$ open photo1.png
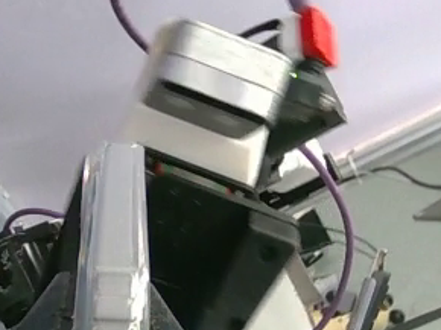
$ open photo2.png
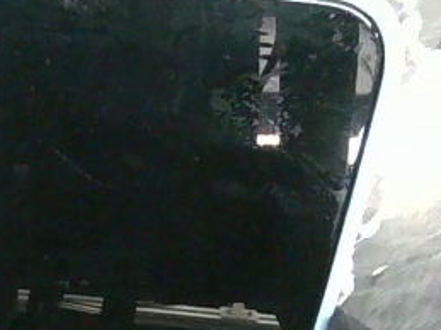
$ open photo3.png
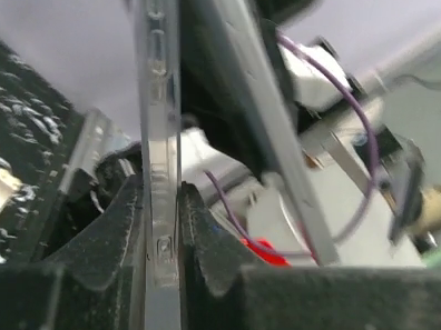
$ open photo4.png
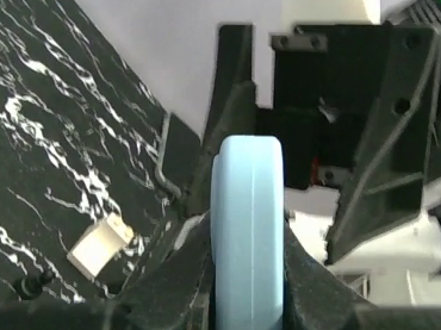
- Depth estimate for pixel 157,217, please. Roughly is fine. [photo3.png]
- The depth is 0.13m.
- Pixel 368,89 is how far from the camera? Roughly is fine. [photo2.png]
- 0.12m or so.
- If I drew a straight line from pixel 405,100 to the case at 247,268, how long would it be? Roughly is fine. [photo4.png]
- I get 0.16m.
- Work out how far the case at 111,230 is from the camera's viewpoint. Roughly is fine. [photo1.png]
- Somewhere near 0.10m.
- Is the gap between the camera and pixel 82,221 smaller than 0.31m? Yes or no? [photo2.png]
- Yes.
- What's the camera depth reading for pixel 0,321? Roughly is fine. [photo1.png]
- Estimated at 0.51m.
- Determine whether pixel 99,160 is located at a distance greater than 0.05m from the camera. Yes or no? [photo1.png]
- Yes.
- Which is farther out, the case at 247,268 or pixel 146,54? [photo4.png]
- My answer is pixel 146,54.
